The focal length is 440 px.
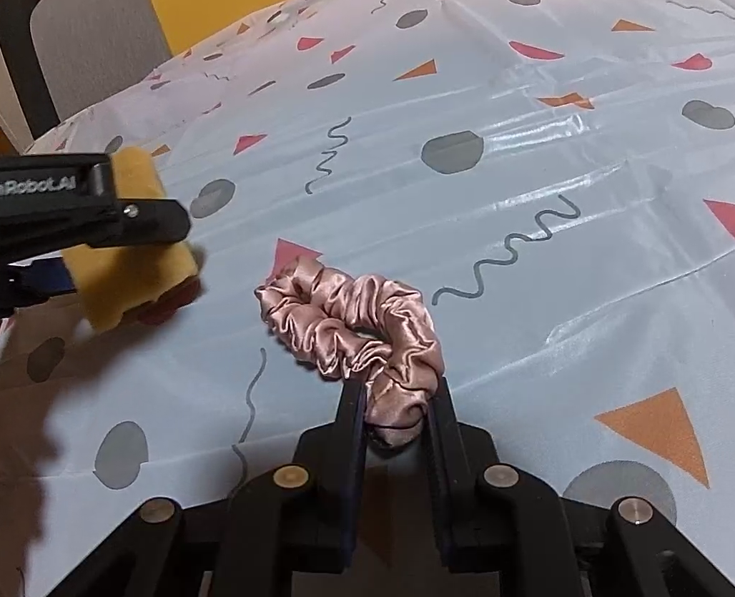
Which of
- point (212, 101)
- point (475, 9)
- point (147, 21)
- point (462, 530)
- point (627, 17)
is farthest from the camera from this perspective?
point (147, 21)

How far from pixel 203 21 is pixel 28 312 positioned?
75.0 centimetres

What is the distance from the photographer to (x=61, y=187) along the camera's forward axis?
104 millimetres

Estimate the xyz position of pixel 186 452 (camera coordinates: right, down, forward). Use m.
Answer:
(-0.065, 0.055, 0.140)

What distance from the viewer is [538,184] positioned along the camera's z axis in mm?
169

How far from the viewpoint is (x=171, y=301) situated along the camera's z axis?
0.638ft

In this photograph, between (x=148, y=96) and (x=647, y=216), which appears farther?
(x=148, y=96)

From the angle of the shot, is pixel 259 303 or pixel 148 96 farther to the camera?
pixel 148 96

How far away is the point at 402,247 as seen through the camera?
171mm

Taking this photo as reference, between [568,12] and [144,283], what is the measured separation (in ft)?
1.11

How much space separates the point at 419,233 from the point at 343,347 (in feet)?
0.20

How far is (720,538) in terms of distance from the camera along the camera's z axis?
0.232ft

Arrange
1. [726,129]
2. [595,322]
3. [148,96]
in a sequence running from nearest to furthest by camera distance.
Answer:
[595,322], [726,129], [148,96]

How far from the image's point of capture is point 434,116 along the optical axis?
22.3 centimetres

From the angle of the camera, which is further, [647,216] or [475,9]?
[475,9]

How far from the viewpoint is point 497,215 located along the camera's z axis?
165mm

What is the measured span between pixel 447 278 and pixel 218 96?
38.4cm

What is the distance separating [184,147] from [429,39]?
0.21 meters

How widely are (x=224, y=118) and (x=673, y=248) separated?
33.7 centimetres

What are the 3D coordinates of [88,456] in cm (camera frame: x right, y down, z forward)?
(-11.8, 6.7, 14.9)

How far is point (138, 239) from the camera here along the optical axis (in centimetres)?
15.8

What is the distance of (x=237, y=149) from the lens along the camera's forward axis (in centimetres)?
27.5

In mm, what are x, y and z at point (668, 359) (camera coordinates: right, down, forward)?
(89, 19, 107)
